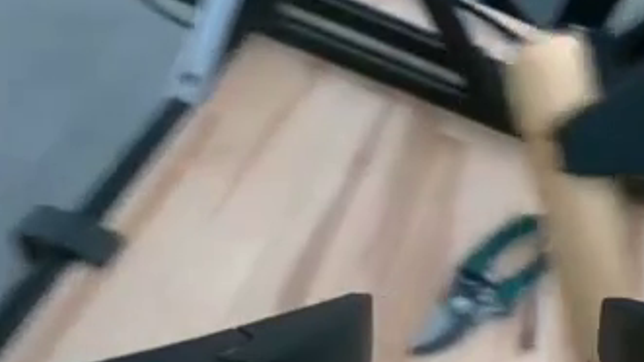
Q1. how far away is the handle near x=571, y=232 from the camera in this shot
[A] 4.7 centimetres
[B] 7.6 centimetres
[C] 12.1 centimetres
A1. C

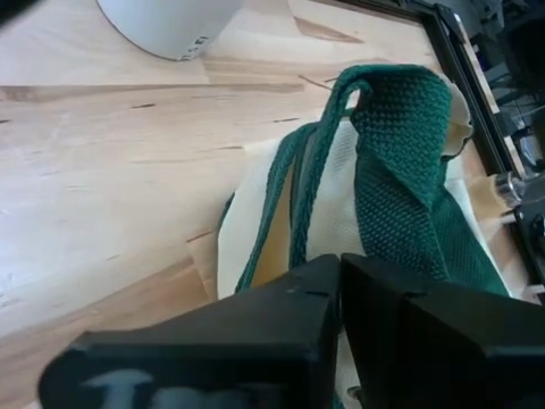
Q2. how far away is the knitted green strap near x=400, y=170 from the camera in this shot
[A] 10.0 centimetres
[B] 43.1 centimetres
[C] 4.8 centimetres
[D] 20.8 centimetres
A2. A

